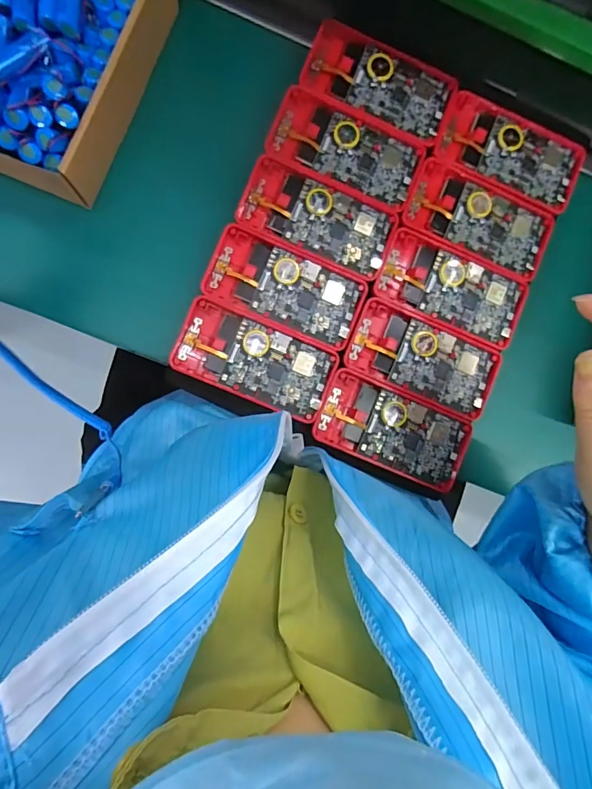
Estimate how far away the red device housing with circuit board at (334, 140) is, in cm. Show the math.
Edge pixels: (275, 116), (414, 175)
True size ≈ 12.4 cm
Size in the image = √((414 - 275)² + (175 - 116)²) = 151 px
Focal length ≈ 440 px
Distance = focal length · true size / size in the image = 440 · 12.4 / 151 = 36.1 cm
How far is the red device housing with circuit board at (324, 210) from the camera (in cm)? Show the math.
Edge pixels: (245, 186), (386, 249)
True size ≈ 12.4 cm
Size in the image = √((386 - 245)² + (249 - 186)²) = 154 px
Distance = focal length · true size / size in the image = 440 · 12.4 / 154 = 35.4 cm
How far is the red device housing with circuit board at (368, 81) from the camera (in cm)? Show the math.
Edge pixels: (309, 50), (445, 110)
True size ≈ 12.2 cm
Size in the image = √((445 - 309)² + (110 - 50)²) = 149 px
Distance = focal length · true size / size in the image = 440 · 12.2 / 149 = 36.0 cm
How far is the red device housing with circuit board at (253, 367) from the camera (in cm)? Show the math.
Edge pixels: (180, 330), (323, 392)
True size ≈ 12.3 cm
Size in the image = √((323 - 180)² + (392 - 330)²) = 156 px
Distance = focal length · true size / size in the image = 440 · 12.3 / 156 = 34.7 cm
